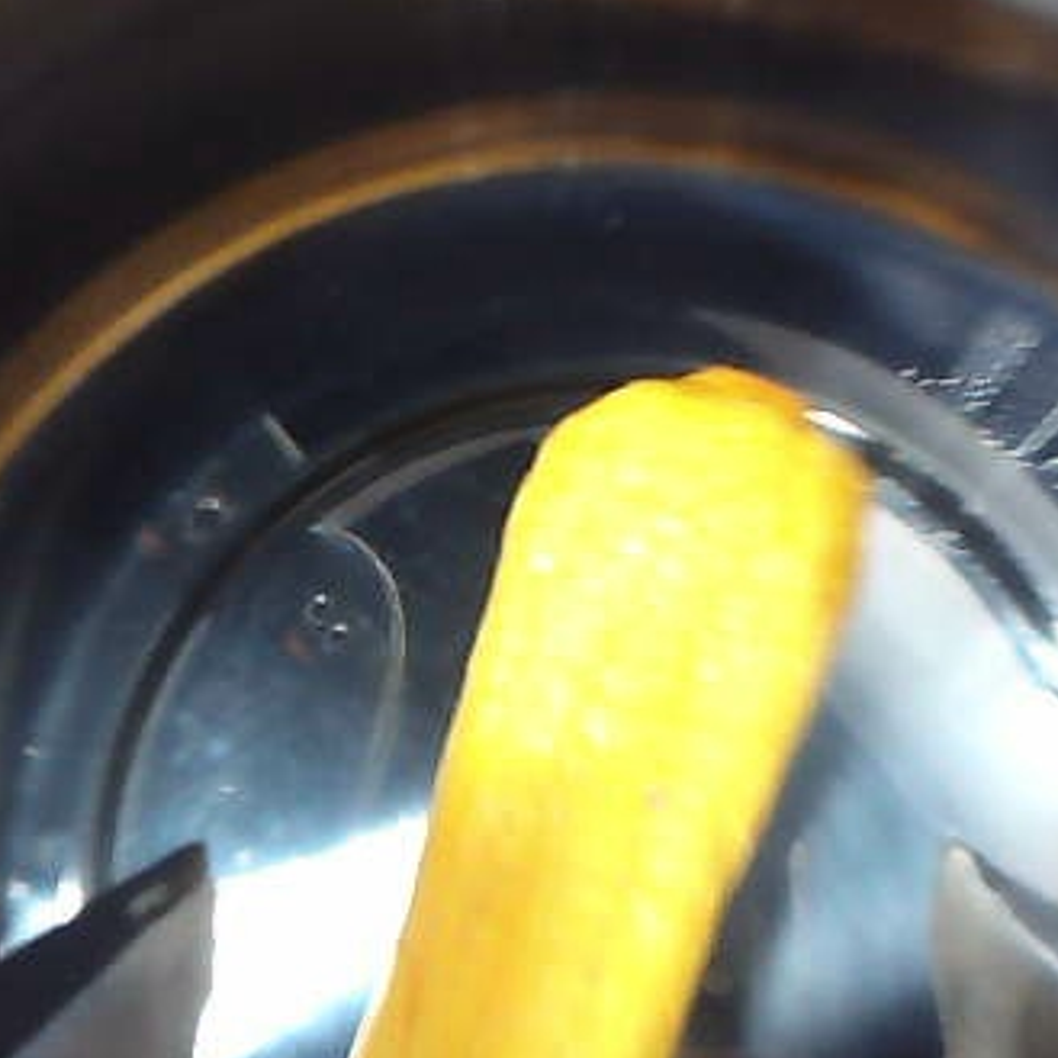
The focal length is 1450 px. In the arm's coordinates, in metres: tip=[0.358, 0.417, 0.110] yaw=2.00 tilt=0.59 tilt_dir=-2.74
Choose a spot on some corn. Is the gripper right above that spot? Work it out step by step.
Corn: pixel (606, 834)
Where the gripper would land: (576, 881)
Offset right in the image ≈ 0.002 m
Offset up in the image ≈ 0.005 m
Image right, in the arm's axes = (cos(yaw), sin(yaw)) = (cos(2.00), sin(2.00)) = (-0.416, 0.909)
Image up, in the arm's axes = (-sin(yaw), cos(yaw)) = (-0.909, -0.416)
Move = offset right · image right + offset up · image up = 0.002 · (-0.416, 0.909) + 0.005 · (-0.909, -0.416) = (-0.005, 0.000) m
Target = tip + move = (0.358, 0.417) + (-0.005, 0.000) = (0.353, 0.417) m
Length of the move = √((-0.005)² + 0.000²) = 0.005 m
Lined up (within 0.02 m)? 0.005 < 0.02, so yes
